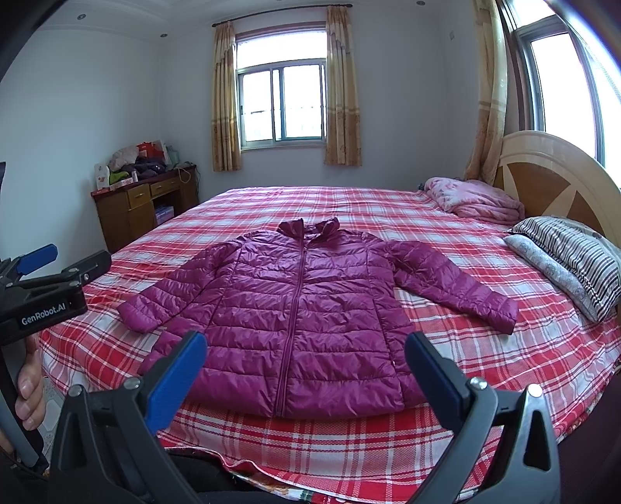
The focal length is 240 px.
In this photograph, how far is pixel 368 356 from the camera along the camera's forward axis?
1.015ft

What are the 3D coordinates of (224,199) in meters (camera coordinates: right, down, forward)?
(-0.484, -0.406, 1.369)

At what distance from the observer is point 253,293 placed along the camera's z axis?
0.450 m

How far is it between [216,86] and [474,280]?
2.780 metres

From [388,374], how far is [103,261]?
1.140ft

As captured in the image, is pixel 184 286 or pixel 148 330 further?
pixel 184 286

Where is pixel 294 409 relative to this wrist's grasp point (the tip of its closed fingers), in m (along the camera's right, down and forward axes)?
(-0.012, 0.143, 0.128)

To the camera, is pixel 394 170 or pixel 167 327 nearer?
pixel 167 327

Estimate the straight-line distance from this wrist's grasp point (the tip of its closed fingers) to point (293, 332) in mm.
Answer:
247

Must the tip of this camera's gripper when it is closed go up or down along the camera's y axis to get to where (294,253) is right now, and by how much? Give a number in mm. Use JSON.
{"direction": "up", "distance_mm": 67}

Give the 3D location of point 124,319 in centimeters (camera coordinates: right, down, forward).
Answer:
(-35.2, 10.7, 36.5)

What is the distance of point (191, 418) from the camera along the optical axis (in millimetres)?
250

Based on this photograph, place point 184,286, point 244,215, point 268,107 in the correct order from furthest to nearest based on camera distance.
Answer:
1. point 268,107
2. point 244,215
3. point 184,286

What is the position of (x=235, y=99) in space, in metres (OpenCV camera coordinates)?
(-0.725, -1.779, 2.016)

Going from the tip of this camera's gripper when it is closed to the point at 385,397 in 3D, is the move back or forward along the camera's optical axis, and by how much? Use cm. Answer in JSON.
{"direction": "forward", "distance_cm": 12.7}

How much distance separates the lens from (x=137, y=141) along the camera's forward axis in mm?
1915

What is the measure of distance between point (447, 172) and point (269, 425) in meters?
2.555

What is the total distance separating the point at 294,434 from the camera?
24.3cm

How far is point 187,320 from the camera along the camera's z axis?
385 mm

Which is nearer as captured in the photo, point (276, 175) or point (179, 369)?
point (179, 369)

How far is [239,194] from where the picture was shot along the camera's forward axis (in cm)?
145.4

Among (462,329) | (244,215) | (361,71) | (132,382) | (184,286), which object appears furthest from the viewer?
(361,71)

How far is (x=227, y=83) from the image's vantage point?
188.6 cm

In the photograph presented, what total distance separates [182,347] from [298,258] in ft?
1.661

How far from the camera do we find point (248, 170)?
2.408m

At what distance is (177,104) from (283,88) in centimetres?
130.8

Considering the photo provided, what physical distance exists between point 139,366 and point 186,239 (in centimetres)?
57.6
